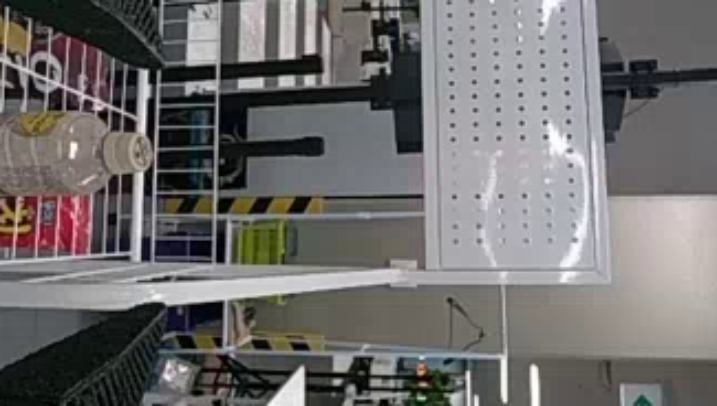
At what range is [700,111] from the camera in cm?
237.1

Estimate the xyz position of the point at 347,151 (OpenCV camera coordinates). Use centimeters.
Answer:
(-5.3, -24.7, 226.2)

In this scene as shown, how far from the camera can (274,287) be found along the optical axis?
0.39 metres

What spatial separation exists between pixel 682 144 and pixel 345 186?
1.72 metres

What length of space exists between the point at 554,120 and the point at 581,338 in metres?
1.83

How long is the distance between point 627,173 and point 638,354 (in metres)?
0.96

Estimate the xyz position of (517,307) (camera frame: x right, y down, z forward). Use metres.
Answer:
(0.691, 0.455, 2.110)

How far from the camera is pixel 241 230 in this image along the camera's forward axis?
6.398 feet

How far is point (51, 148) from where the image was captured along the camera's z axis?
32.7cm

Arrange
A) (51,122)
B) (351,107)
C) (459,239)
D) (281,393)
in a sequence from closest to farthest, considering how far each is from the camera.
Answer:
1. (51,122)
2. (459,239)
3. (281,393)
4. (351,107)

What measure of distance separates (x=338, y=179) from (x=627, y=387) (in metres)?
1.92

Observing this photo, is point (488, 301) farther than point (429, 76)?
Yes

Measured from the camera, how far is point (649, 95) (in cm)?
138.3

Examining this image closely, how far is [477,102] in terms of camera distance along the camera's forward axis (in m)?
0.53

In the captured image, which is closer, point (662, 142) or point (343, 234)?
point (343, 234)

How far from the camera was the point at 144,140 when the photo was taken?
0.35 meters

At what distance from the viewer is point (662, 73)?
135.8 centimetres

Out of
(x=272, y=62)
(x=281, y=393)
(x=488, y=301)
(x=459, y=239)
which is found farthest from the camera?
(x=488, y=301)

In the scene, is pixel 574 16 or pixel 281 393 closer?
pixel 574 16

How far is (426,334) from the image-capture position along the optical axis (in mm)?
2122

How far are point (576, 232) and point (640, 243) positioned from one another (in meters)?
1.83

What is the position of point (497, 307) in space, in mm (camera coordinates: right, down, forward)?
(597, 449, 2085)

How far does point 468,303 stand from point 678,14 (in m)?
1.94
